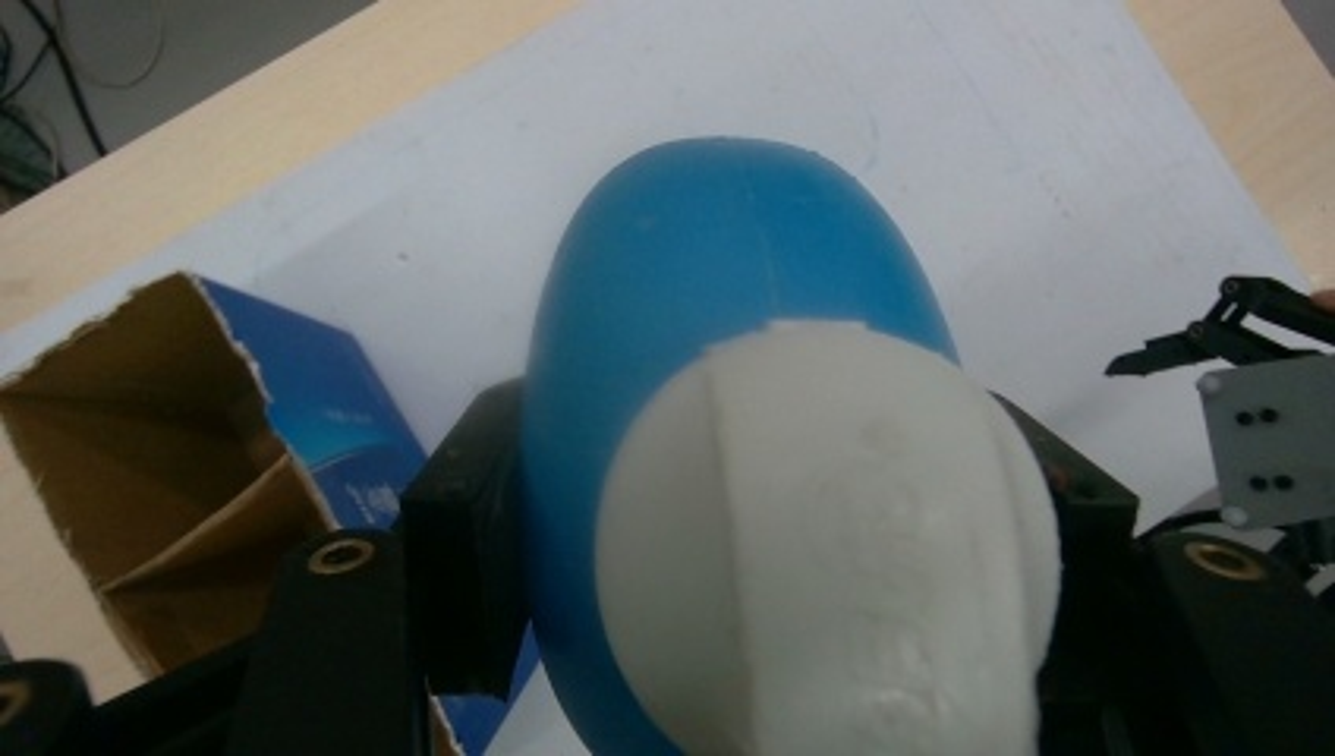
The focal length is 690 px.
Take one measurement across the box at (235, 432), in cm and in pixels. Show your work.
Physical span ≈ 17.6 cm
Endpoints: (67, 545), (358, 351)
Span in the image = sqrt((358 - 67)^2 + (545 - 351)^2) = 350 px
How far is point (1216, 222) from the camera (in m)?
0.470
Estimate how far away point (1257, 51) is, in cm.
48.6
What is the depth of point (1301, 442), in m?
0.219
